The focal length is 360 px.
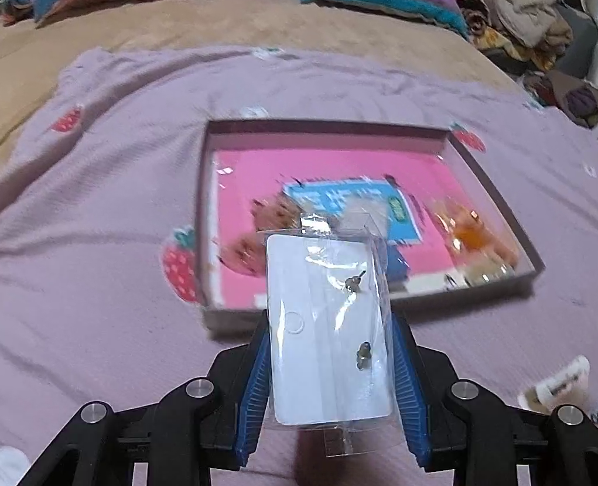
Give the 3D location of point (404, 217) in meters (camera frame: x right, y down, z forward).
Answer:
(0.106, -0.026, 0.352)

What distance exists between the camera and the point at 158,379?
0.715ft

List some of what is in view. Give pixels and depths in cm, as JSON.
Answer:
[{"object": "earring card", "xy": [328, 330], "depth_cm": 11.0}, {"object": "open tray", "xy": [523, 236], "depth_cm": 31.4}]

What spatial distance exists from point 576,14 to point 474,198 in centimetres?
194.1

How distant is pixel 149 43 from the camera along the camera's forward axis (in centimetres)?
62.6

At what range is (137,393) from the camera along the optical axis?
0.683ft

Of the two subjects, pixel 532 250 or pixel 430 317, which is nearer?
pixel 430 317

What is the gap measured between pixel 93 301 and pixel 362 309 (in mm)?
225

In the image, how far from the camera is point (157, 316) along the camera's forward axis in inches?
9.82

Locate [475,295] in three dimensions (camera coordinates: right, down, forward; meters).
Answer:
(0.150, 0.046, 0.279)

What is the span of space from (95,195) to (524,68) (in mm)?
1929

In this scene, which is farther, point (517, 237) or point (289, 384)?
point (517, 237)

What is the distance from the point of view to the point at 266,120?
377 millimetres

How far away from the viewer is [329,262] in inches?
4.88

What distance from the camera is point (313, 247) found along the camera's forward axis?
0.127 meters

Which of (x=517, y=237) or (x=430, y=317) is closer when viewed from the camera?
(x=430, y=317)

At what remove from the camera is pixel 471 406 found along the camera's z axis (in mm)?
68

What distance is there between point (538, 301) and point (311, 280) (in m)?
0.298
